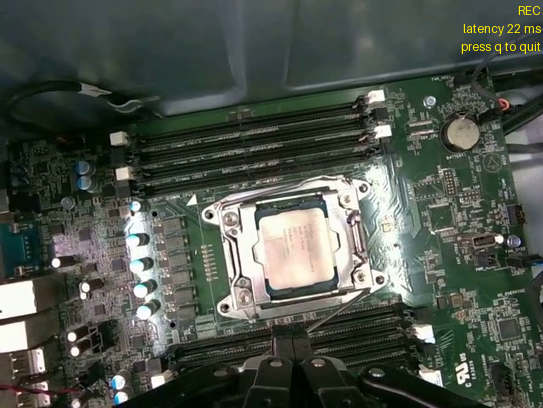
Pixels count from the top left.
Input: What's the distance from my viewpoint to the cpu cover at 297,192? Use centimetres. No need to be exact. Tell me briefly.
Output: The cpu cover at 297,192 sits about 20 cm away.
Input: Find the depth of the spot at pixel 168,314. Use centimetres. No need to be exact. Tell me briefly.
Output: Depth: 20 cm.
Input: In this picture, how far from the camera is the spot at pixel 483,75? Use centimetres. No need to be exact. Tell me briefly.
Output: Somewhere near 21 cm.
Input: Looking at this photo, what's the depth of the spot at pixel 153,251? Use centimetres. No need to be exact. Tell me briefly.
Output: About 20 cm.
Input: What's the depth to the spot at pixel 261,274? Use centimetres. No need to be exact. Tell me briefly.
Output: The camera is 19 cm from the spot at pixel 261,274.
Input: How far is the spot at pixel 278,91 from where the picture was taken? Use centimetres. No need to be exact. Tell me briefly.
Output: About 20 cm from the camera.
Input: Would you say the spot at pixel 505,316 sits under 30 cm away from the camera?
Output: Yes
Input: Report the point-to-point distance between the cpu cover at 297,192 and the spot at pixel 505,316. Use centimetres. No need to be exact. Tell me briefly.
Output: It's about 15 cm.
